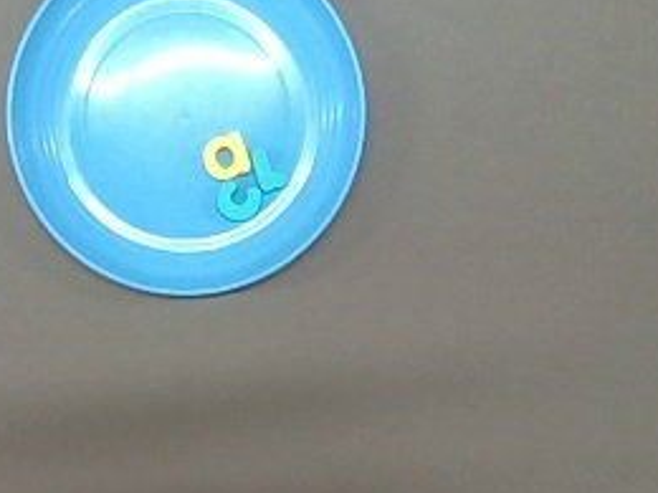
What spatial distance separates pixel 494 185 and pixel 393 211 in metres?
0.060

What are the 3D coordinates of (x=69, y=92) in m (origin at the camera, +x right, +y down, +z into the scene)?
(-0.146, -0.087, 0.545)

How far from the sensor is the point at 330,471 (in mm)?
591

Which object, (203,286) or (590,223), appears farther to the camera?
(590,223)

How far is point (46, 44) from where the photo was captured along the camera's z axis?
536 mm

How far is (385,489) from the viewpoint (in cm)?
59.6

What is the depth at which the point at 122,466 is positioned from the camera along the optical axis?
573 millimetres

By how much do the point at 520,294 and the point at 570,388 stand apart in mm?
65

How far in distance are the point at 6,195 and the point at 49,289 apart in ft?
0.196

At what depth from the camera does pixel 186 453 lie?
578 mm

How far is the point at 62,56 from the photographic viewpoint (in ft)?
1.777

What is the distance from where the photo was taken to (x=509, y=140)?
590 millimetres

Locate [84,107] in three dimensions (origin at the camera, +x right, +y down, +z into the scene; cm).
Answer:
(-13.9, -7.9, 55.0)

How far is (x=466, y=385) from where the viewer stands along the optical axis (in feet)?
1.962

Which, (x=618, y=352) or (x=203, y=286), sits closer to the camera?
(x=203, y=286)

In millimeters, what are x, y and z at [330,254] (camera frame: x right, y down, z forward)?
(-1, 5, 581)

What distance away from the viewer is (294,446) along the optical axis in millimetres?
586

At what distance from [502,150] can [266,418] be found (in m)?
0.207

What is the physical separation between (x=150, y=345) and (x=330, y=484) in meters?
0.138

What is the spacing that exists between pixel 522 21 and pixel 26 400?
360mm

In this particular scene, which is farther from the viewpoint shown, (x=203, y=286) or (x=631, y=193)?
(x=631, y=193)
